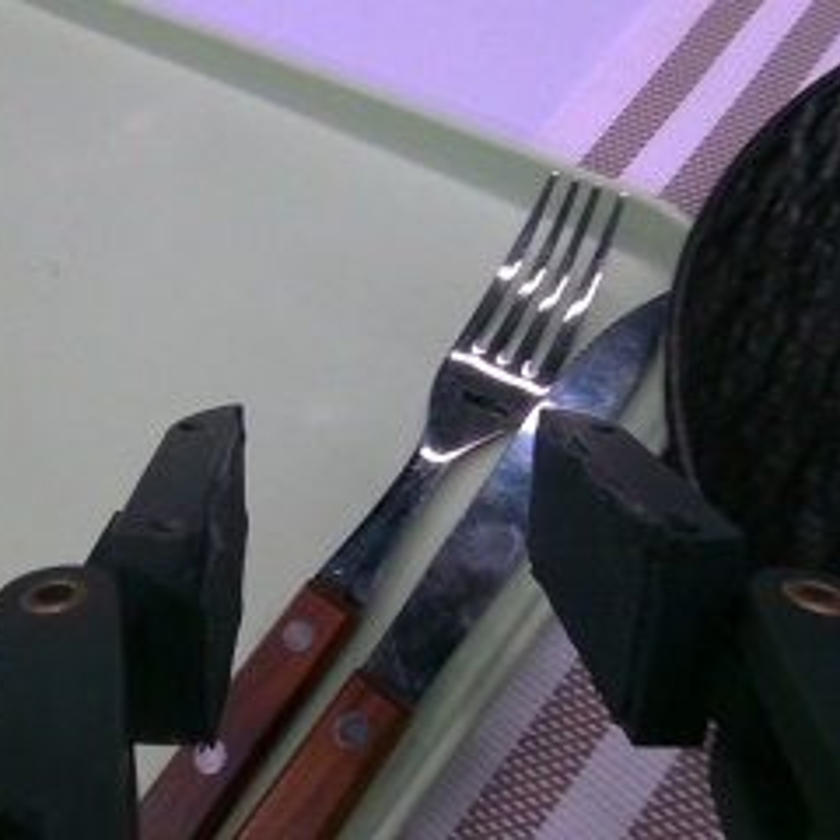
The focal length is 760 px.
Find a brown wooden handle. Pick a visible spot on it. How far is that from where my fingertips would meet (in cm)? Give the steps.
Where the fingertips would meet: pixel (384, 463), depth: about 11.2 cm
Brown wooden handle: pixel (334, 764), depth: about 13.2 cm
Ahead = object depth - fingertip depth = 13.2 - 11.2 = 2.0 cm
Right of the fingertips: about -0.7 cm
Down from the fingertips: about 5.4 cm
Total distance = sqrt(ahead^2 + right^2 + down^2) = sqrt(2.0^2 + (-0.7)^2 + 5.4^2) = 5.8 cm
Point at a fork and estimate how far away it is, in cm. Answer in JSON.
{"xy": [502, 365], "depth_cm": 17.0}
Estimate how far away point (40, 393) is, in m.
0.202
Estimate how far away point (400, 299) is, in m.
0.187
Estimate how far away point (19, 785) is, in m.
0.048
